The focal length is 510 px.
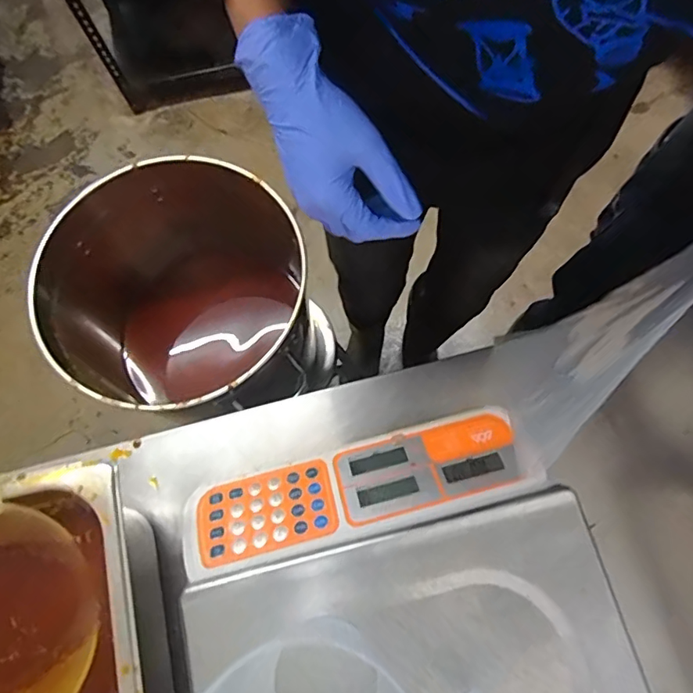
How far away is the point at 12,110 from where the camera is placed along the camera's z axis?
1.723 m

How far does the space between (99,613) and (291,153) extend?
0.378 metres

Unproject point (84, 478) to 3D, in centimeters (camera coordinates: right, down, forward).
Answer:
(-20.0, 10.0, 38.8)

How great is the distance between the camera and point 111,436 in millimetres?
1420

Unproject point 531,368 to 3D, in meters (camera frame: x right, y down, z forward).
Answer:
(0.195, 0.023, 0.539)

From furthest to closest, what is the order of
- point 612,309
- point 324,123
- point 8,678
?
1. point 612,309
2. point 8,678
3. point 324,123

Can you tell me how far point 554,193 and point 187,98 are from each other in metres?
1.537

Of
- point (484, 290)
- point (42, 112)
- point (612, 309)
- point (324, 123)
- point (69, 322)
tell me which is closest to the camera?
point (324, 123)

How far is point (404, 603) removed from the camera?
1.283 ft

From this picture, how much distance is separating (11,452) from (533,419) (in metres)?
1.429

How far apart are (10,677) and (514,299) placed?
4.299 ft

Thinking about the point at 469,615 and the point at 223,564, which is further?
the point at 223,564

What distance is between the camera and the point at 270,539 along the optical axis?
0.436 m

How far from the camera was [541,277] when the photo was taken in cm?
141.8

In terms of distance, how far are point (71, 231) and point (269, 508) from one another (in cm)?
51.2

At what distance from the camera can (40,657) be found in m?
0.394

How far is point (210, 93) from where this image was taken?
1.712 meters

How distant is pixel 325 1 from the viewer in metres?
0.383

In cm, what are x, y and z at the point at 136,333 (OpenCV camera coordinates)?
(-38.0, -2.3, 92.4)

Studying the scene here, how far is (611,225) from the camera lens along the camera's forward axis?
70.0 cm

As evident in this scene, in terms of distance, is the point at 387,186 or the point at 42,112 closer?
the point at 387,186

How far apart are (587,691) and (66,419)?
143.1 cm
